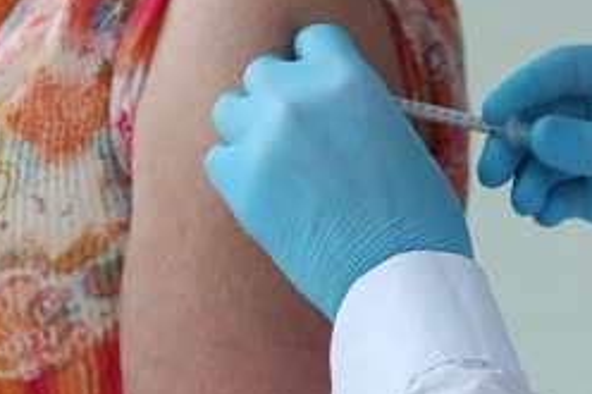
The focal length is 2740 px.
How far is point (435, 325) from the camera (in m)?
1.127
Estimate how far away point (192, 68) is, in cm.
126.8
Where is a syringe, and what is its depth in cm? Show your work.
Location: (469, 120)
Opposite edges: (397, 103), (528, 137)
Size in pixels = √((528 - 397)² + (137 - 103)²) = 135 px
Real size ≈ 6.5 cm
Distance from the camera = focal length · real size / size in pixels = 2740 · 6.5 / 135 = 131.9 cm
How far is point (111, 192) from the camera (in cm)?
131.5
